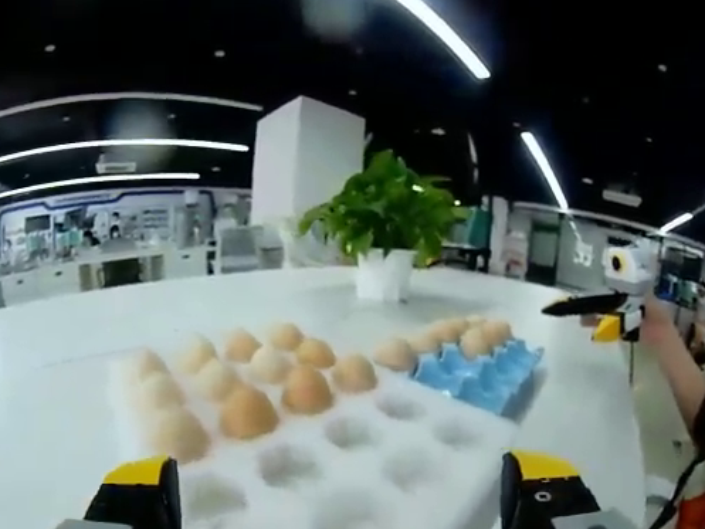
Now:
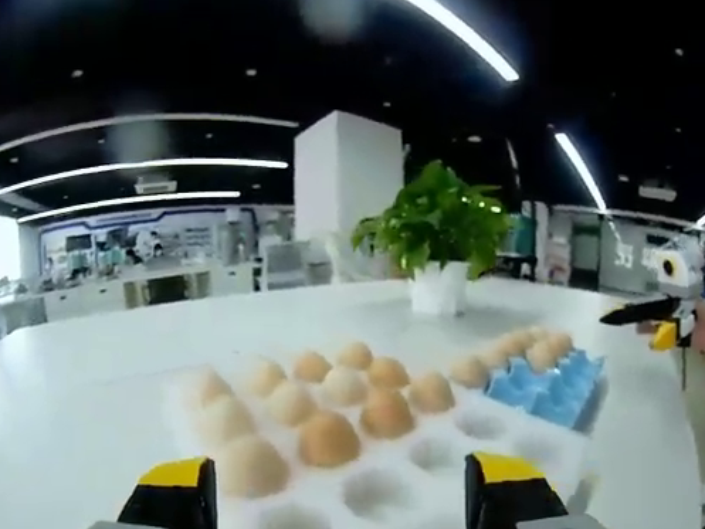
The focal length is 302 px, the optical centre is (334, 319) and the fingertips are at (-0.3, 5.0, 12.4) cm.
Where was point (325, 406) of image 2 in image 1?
[250, 383]
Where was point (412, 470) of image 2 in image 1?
[325, 445]
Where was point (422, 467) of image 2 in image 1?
[336, 443]
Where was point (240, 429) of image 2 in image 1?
[169, 403]
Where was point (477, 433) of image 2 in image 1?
[398, 414]
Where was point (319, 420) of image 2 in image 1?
[241, 395]
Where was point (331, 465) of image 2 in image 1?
[248, 437]
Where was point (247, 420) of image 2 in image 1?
[177, 396]
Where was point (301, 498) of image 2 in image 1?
[219, 468]
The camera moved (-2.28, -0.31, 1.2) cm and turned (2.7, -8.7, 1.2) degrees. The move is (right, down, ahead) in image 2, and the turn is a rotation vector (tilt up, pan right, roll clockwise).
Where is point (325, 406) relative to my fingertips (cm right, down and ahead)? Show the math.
In image 1: (250, 383)
Lens distortion: too large to triangulate
Depth by eye: about 23.4 cm
Right of the camera: about -0.7 cm
Down from the camera: about 7.0 cm
Offset = (right, down, depth) - fingertips = (-0.7, 7.0, 23.4) - (-0.3, 5.0, 12.4) = (-0.4, 2.0, 11.0) cm
Would the fingertips close on that exact spot? no
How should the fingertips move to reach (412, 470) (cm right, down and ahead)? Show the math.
In image 1: (325, 445)
Lens distortion: too large to triangulate
Depth by eye: about 16.2 cm
Right of the camera: about 4.7 cm
Down from the camera: about 9.1 cm
Offset = (right, down, depth) - fingertips = (4.7, 9.1, 16.2) - (-0.3, 5.0, 12.4) = (5.0, 4.1, 3.8) cm
Would the fingertips close on that exact spot? no
